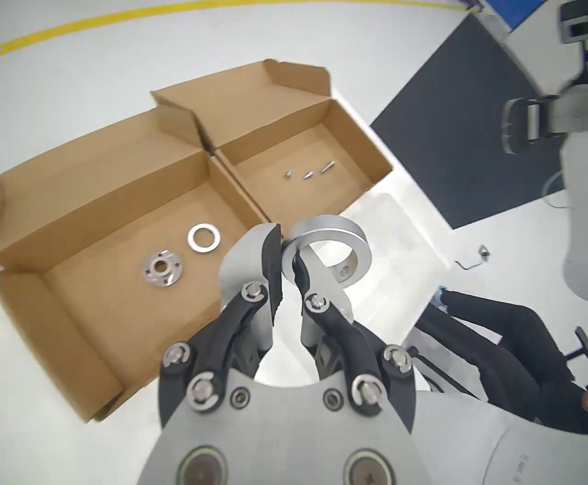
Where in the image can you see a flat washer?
(204, 237)

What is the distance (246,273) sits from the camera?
0.101 meters

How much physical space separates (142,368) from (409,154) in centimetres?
136.8

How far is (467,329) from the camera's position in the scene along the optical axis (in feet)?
3.173

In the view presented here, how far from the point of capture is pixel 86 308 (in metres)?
0.295

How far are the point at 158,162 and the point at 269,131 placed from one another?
0.213 metres

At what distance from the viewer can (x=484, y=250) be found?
68.58 inches

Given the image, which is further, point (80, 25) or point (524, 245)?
point (524, 245)

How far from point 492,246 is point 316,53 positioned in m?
2.261

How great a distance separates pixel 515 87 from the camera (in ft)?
2.305

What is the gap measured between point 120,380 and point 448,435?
512mm

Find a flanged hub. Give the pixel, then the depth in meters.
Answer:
(161,272), 0.335 meters

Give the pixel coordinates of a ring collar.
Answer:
[328,223]

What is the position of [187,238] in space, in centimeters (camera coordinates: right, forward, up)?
(-16.7, 36.7, 1.2)

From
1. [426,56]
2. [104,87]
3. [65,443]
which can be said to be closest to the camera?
[65,443]

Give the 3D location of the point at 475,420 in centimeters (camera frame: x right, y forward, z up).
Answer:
(30.8, 32.4, -28.5)

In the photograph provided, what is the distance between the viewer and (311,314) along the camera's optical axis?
0.088m

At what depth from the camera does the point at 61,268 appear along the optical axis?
11.78 inches

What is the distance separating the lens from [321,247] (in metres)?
0.445

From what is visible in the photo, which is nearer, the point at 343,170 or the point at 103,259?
the point at 103,259
